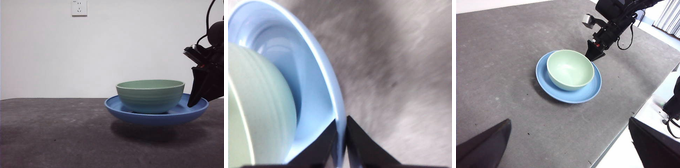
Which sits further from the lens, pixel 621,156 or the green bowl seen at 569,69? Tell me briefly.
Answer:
It would be the green bowl seen at 569,69.
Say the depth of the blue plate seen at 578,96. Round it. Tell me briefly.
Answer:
Maybe 19 inches.
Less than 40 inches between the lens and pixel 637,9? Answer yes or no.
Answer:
yes
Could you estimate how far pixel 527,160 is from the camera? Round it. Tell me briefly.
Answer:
13 inches, roughly.
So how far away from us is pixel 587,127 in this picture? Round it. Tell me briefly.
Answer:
17 inches from the camera.
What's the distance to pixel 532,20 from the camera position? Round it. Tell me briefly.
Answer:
30 inches from the camera.
